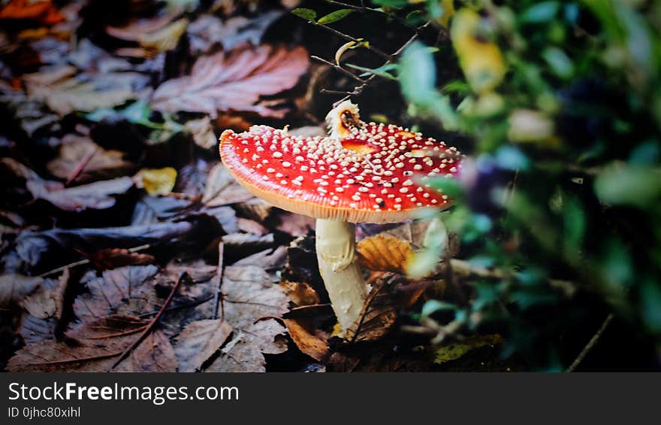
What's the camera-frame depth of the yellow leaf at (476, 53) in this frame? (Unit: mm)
243
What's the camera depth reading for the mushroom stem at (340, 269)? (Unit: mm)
346
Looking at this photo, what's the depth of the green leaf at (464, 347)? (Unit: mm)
320
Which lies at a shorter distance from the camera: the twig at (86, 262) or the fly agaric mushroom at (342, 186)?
fly agaric mushroom
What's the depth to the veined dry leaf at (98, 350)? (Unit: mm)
343
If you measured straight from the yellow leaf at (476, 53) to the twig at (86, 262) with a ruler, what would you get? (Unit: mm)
257
